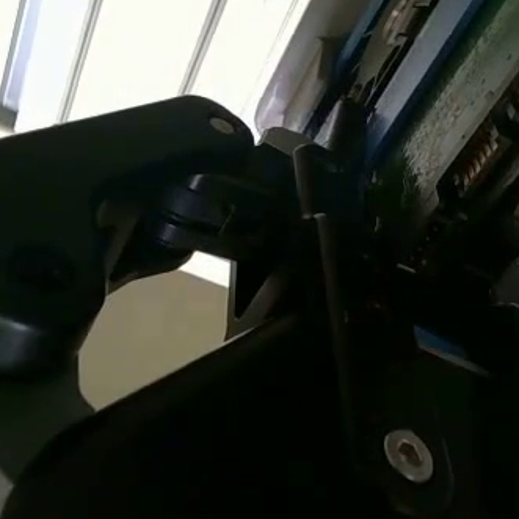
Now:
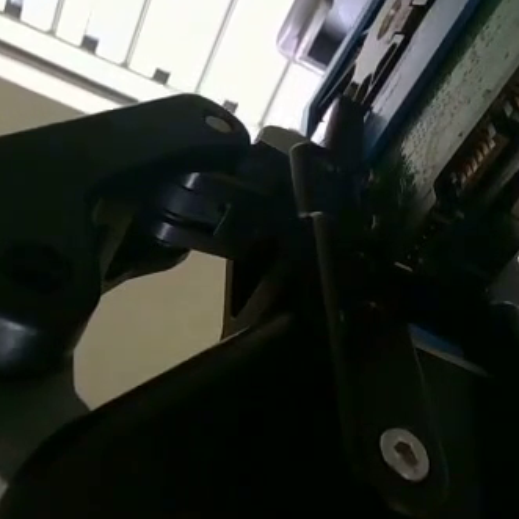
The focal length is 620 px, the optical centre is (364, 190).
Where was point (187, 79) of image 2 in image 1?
hidden
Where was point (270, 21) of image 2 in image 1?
[246, 90]
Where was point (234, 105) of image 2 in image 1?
hidden
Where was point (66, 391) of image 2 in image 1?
on the gripper
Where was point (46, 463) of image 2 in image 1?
on the gripper
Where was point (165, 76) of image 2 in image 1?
hidden
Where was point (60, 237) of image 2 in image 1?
on the gripper
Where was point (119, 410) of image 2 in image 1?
on the gripper
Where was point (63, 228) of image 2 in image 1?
on the gripper
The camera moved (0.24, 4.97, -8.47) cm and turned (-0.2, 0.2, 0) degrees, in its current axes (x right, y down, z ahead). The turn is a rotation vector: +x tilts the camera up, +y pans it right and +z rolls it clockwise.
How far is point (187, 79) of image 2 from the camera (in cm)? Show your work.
Same point in image 1: hidden, so can't triangulate
Depth by eye ≈ 34.1 cm
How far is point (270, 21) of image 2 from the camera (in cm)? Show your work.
Same point in image 1: (246, 90)
Lens distortion: small
Without the rotation = (246, 90) rotated by (0.2, -0.2, 0) degrees = (244, 88)
Shift in y = 88 − 21 = 67 px
Pixels from centre = 88 − 190 = -102 px
Depth = (focal length × move down − pixels from centre × move ahead) ÷ shift = (620 × 4.97 − (-102) × (-8.47)) ÷ 67 = (3081.4 − 863.94) ÷ 67 = 2217.46 ÷ 67 = 33.1 cm
